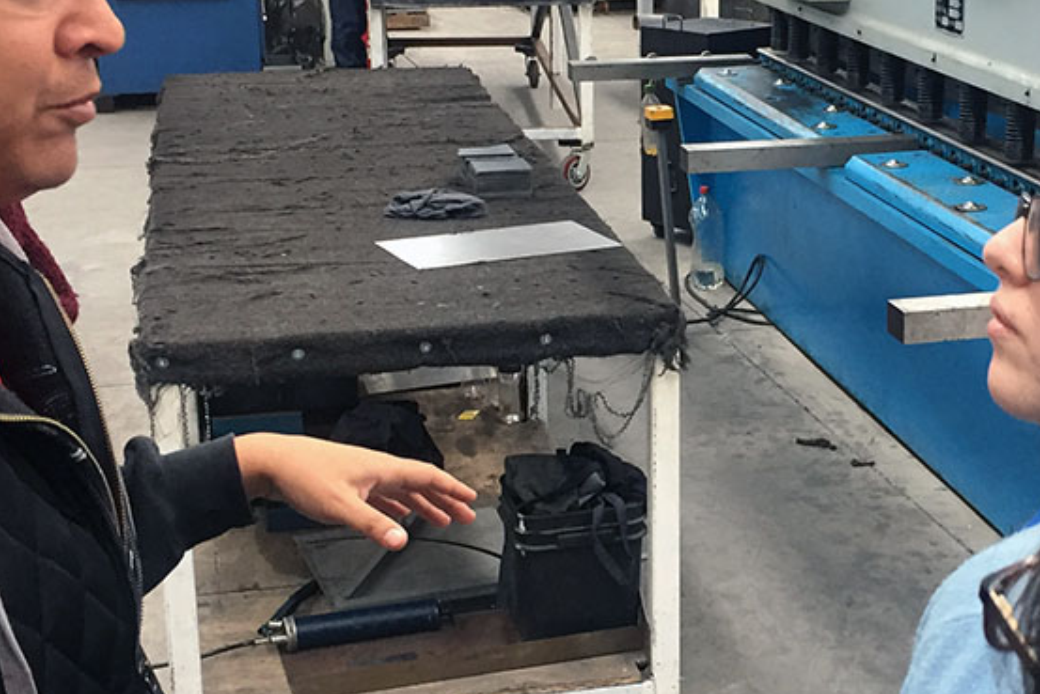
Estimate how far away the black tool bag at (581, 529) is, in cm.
259.6
